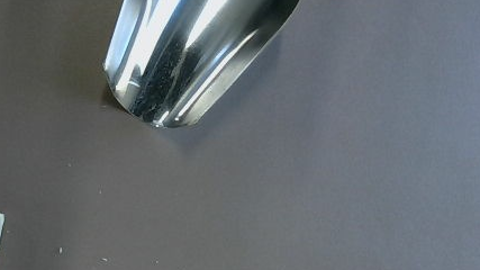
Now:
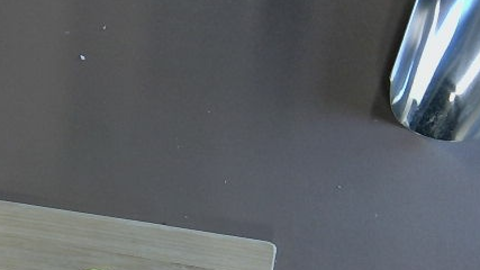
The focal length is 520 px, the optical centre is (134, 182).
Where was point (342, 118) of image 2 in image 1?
[75, 102]
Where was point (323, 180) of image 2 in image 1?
[55, 158]
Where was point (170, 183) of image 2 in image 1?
out of view
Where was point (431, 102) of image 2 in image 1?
[146, 92]
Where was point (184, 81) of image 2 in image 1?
out of view
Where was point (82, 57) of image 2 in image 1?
out of view
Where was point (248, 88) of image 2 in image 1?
out of view
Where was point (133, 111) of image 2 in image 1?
out of view
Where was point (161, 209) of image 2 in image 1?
out of view
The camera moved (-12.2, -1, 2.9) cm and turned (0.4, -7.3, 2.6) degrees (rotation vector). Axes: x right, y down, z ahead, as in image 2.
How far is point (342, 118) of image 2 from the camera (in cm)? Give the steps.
Same point in image 1: (75, 102)
Lens distortion: small
Without the rotation = (75, 102) rotated by (-0.4, 7.3, -2.6) degrees = (138, 107)
Disparity in x = 138 - 342 = -204 px
Pixels from centre = 138 - 134 = 4 px
Depth = (focal length · move right - pixels from centre · move ahead) / disparity = (520 · (-12.2) - 4 · 2.9) / (-204) = (-6344 - 11.6) / (-204) = -6355.6 / (-204) = 31.2 cm
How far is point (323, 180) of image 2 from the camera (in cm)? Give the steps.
Same point in image 1: (55, 158)
Lens distortion: small
Without the rotation = (55, 158) rotated by (-0.4, 7.3, -2.6) degrees = (121, 164)
Disparity in x = 121 - 323 = -202 px
Pixels from centre = 121 - 134 = -13 px
Depth = (focal length · move right - pixels from centre · move ahead) / disparity = (520 · (-12.2) - (-13) · 2.9) / (-202) = (-6344 - (-37.7)) / (-202) = -6306.3 / (-202) = 31.2 cm
